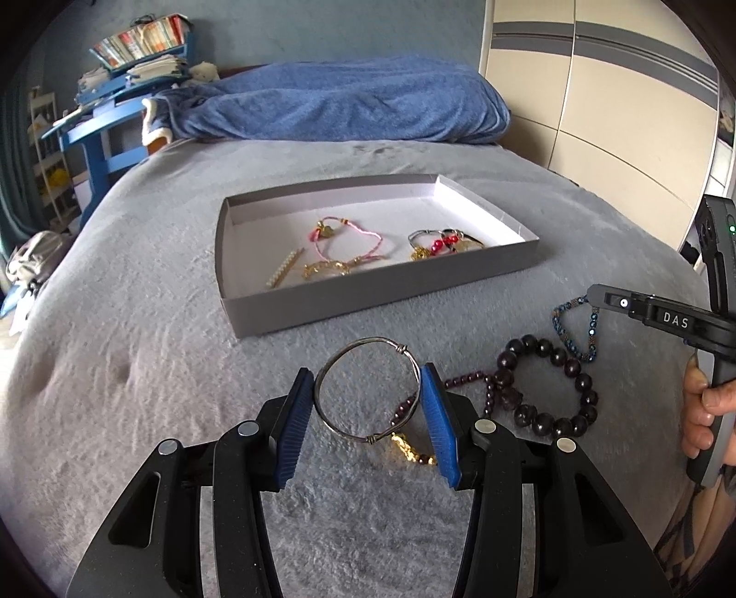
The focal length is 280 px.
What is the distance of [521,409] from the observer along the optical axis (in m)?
0.14

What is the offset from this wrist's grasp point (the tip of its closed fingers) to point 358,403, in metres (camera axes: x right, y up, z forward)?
(-0.005, -0.020, 0.019)

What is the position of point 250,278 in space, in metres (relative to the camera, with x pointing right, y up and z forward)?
(-0.099, 0.022, 0.221)

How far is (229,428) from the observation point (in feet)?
0.42

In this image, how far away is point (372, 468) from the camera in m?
0.12

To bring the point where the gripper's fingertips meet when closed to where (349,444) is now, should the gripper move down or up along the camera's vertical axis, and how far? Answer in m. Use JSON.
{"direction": "down", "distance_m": 0.036}

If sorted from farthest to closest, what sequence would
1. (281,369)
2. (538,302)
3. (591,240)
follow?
(591,240)
(538,302)
(281,369)

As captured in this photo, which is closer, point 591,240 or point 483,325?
point 483,325

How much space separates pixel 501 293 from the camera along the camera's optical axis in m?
0.23

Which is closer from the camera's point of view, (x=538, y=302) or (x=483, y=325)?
(x=483, y=325)

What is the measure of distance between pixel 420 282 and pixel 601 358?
17.4 cm

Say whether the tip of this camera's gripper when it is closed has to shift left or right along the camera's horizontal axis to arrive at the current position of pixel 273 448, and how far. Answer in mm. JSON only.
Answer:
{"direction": "left", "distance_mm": 27}

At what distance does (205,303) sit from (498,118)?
1.15m

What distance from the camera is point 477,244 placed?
0.28 meters

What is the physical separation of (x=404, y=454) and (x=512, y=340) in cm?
10.8

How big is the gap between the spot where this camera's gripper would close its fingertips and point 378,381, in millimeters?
33

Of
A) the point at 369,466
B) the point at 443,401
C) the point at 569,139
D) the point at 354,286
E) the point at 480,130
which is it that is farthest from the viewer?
the point at 569,139

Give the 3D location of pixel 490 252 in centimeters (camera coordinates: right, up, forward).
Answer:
(10.3, 4.3, 22.1)

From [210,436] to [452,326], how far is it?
0.17 metres

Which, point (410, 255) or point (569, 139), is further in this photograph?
point (569, 139)

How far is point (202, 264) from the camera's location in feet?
0.78

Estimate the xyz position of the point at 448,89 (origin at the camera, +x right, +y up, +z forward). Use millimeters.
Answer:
(302, 812, 812)

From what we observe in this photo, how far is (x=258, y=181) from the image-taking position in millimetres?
419

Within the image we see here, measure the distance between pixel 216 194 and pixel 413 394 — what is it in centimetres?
41.0

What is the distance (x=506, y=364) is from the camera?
164mm

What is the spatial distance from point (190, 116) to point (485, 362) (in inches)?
41.42

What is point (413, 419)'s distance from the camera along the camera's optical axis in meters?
0.14
